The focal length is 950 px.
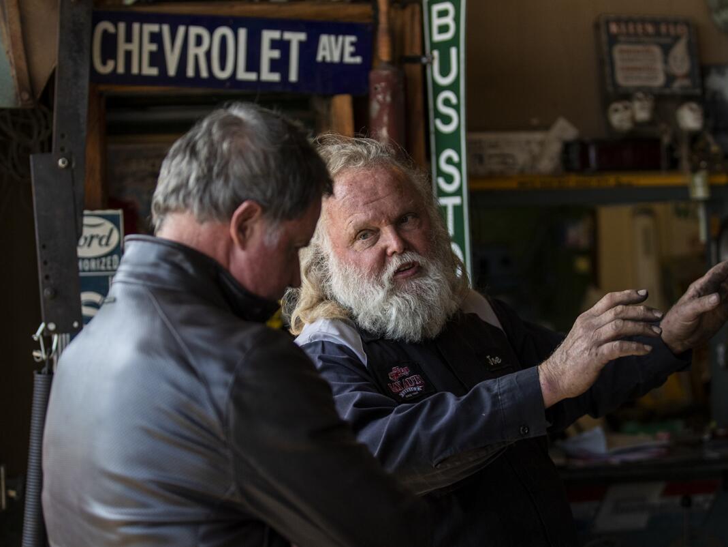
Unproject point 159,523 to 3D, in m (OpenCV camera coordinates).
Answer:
(-0.29, 0.35, 1.35)

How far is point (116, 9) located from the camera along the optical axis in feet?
12.4

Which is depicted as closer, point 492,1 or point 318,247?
point 318,247

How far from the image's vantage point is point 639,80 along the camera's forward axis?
542cm

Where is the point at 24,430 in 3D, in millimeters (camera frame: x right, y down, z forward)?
(-1676, 771, 4676)

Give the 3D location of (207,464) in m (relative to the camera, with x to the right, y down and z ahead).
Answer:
(-0.22, 0.26, 1.31)

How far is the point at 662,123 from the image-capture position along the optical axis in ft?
17.8

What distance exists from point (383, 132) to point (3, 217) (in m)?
1.98

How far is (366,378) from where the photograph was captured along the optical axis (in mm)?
2264

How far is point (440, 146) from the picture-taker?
13.9ft

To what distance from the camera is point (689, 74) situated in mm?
5507

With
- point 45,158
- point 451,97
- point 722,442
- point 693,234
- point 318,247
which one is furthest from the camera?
point 693,234

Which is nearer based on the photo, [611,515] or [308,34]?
[308,34]

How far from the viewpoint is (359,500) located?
138cm

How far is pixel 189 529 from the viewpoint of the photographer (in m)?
1.34

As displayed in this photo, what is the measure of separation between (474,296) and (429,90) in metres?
1.70

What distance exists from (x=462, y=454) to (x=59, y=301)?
187 cm

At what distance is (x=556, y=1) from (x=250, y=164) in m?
4.34

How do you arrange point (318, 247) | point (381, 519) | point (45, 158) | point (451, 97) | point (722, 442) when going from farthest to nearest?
1. point (722, 442)
2. point (451, 97)
3. point (45, 158)
4. point (318, 247)
5. point (381, 519)

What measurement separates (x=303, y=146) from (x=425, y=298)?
1.03 meters

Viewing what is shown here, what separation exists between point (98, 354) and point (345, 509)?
0.44 meters

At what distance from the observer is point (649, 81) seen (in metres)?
5.43

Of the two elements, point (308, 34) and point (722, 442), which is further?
point (722, 442)
